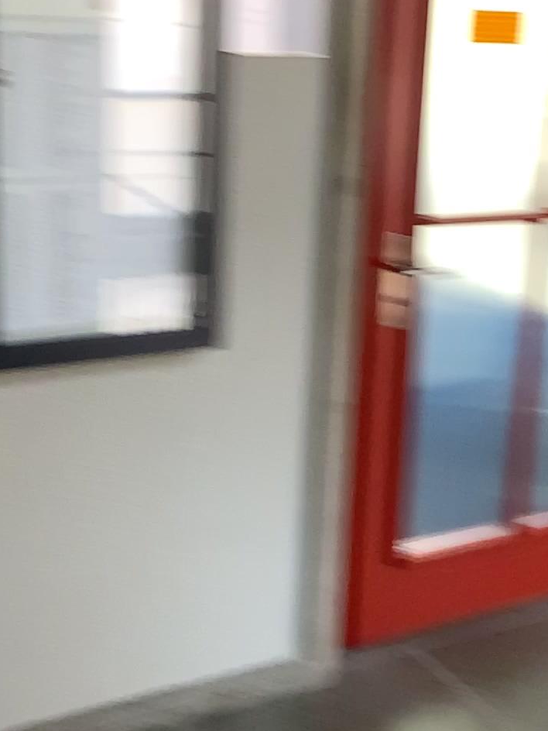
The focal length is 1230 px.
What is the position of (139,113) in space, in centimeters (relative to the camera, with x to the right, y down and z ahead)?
(-27, -51, 248)

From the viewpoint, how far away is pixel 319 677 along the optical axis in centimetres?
303

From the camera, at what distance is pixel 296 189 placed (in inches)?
109

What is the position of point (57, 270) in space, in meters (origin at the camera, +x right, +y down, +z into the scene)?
(-0.43, -0.19, 2.47)

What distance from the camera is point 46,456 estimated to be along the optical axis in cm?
258

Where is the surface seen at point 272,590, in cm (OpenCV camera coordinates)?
(0, 53, 299)

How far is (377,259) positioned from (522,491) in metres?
1.12

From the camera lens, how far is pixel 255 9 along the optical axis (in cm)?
259

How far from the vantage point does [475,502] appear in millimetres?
3439

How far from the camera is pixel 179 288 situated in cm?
263

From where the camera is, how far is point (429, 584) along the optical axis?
10.6 ft

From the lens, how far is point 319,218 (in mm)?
2807

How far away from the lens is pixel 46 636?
2.69 meters
